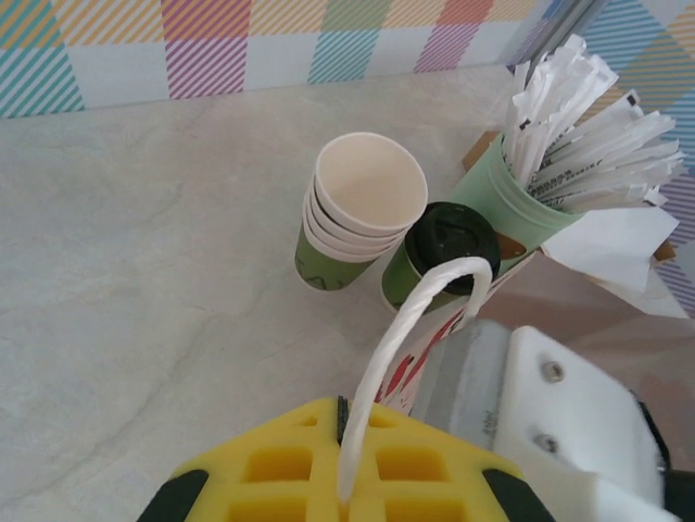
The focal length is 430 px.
<question>Which is closer to where the photo was taken from, the spot at <218, 22> or the spot at <640, 124>?</question>
<answer>the spot at <640, 124></answer>
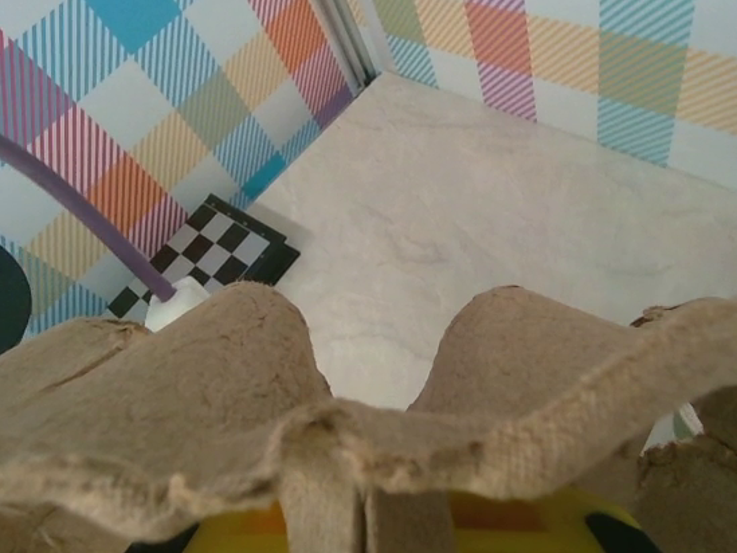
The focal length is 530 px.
<question>Which is closer to where the photo was taken from, the spot at <513, 110> or the spot at <598, 298>?</question>
<answer>the spot at <598, 298></answer>
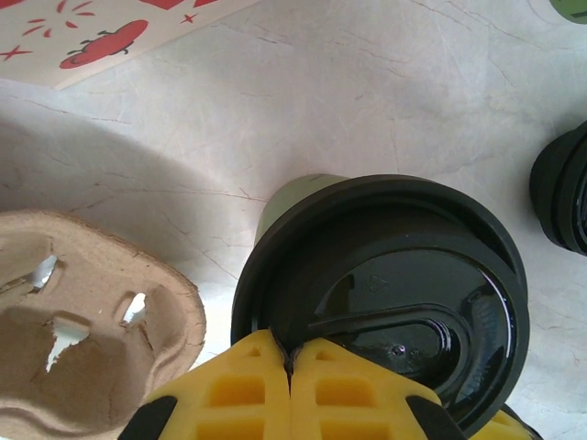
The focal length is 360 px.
<question>Which is closer to where the photo was taken from, the spot at <286, 264> or the spot at <84, 121>?</question>
<answer>the spot at <286, 264></answer>
